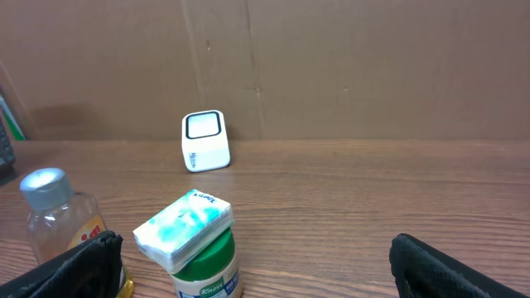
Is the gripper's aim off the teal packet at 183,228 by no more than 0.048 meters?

nope

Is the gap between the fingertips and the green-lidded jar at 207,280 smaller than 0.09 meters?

nope

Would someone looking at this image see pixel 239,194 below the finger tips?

nope

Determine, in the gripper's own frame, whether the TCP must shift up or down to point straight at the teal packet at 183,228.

down

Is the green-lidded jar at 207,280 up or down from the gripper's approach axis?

down

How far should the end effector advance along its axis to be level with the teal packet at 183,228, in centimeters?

10.3 centimeters

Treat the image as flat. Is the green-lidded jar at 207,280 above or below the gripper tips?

below

